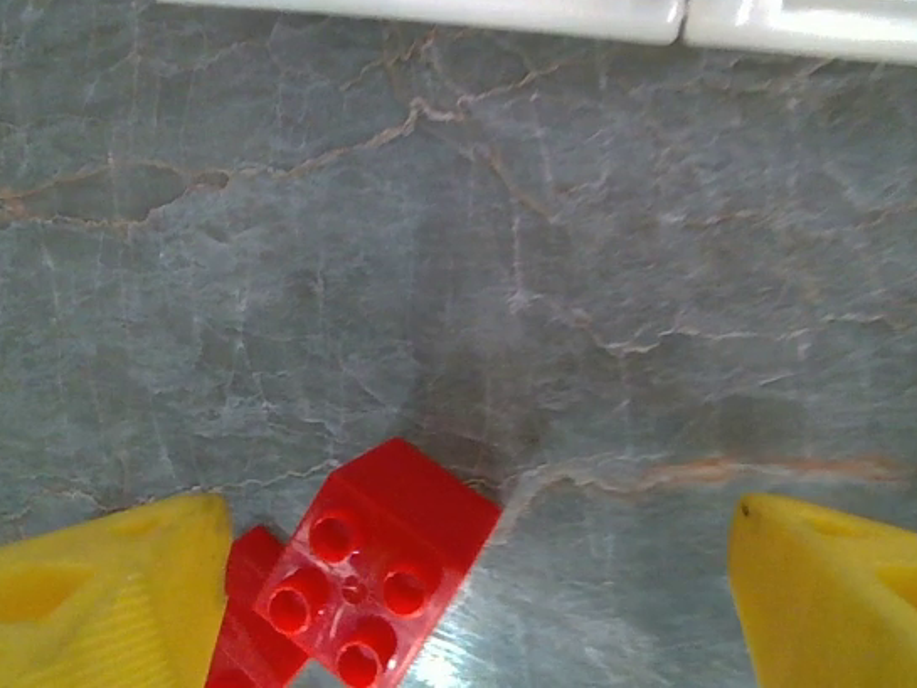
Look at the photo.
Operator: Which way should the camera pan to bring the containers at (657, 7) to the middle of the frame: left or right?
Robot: Right.
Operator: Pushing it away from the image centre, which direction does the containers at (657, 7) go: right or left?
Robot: Right.
